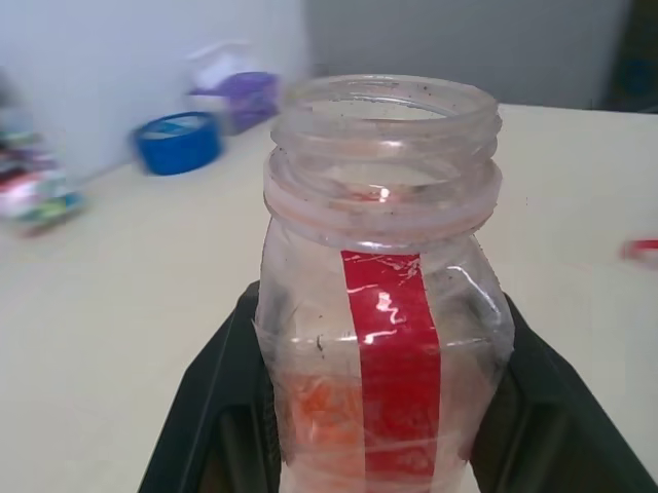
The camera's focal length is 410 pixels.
- The point at (448, 431) — depth in cm? A rough figure will do. Just the number.
= 7
- I'd like the distance from the camera to the point at (297, 391). [cm] A rough figure will do. Just the number.
= 6
- Please estimate how far the point at (291, 389) lies from the point at (512, 311). [cm] A rough figure will do. Just the number.
= 4
- So is the point at (259, 323) further from the camera than 20cm, would you say?
= No
- Straight-line distance, the point at (440, 467) to the point at (401, 276) in cm? A rough figure will do. Just the number.
= 3
